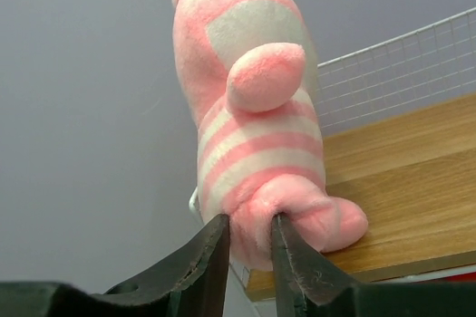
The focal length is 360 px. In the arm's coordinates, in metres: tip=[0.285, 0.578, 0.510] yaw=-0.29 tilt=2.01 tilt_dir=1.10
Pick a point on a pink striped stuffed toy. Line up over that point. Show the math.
Pink striped stuffed toy: pixel (246, 59)
Spot straight below the gripper: (251, 223)
Gap right in the picture ≈ 0.021 m
Gap up in the picture ≈ 0.027 m
Picture right, in the arm's axes = (cos(yaw), sin(yaw)) = (cos(-0.29), sin(-0.29)) = (0.958, -0.286)
Picture up, in the arm's axes = (-sin(yaw), cos(yaw)) = (0.286, 0.958)
Move = gap right × picture right + gap up × picture up = 0.021 × (0.958, -0.286) + 0.027 × (0.286, 0.958) = (0.028, 0.020) m
Goal = tip + move = (0.285, 0.578) + (0.028, 0.020) = (0.313, 0.598) m
Distance to move = √(0.028² + 0.020²) = 0.034 m
Lined up before the move (within 0.02 m)? 0.034 ≥ 0.02, so no
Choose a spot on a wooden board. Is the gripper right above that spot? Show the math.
Wooden board: pixel (449, 177)
Spot straight below the gripper: (251, 223)
Gap right in the picture ≈ 0.109 m
Gap up in the picture ≈ 0.078 m
Picture right, in the arm's axes = (cos(yaw), sin(yaw)) = (cos(-0.29), sin(-0.29)) = (0.958, -0.286)
Picture up, in the arm's axes = (-sin(yaw), cos(yaw)) = (0.286, 0.958)
Move = gap right × picture right + gap up × picture up = 0.109 × (0.958, -0.286) + 0.078 × (0.286, 0.958) = (0.127, 0.044) m
Goal = tip + move = (0.285, 0.578) + (0.127, 0.044) = (0.412, 0.622) m
Distance to move = √(0.127² + 0.044²) = 0.134 m
Lined up (within 0.02 m)? 0.134 ≥ 0.02, so no
